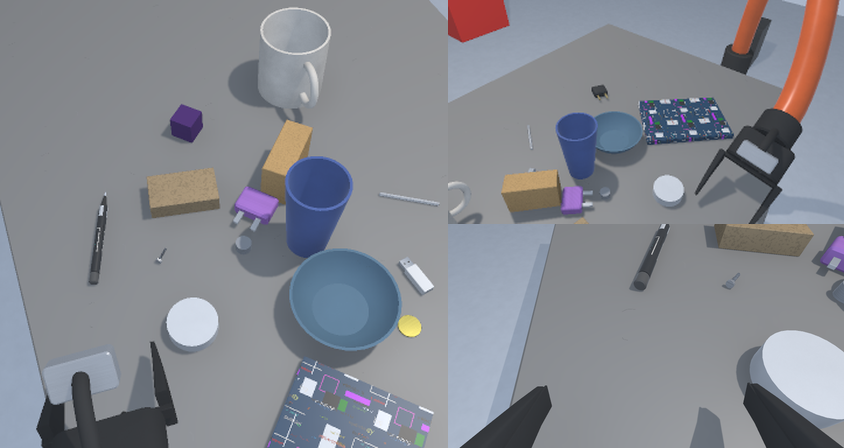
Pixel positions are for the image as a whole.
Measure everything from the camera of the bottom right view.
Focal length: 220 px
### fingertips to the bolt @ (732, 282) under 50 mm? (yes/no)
no

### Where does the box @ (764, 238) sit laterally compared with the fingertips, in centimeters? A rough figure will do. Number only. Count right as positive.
11

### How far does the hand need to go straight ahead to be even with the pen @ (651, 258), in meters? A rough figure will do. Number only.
0.12

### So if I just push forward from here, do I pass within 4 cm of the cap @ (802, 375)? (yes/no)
no

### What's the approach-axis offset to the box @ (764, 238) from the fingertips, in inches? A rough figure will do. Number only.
6

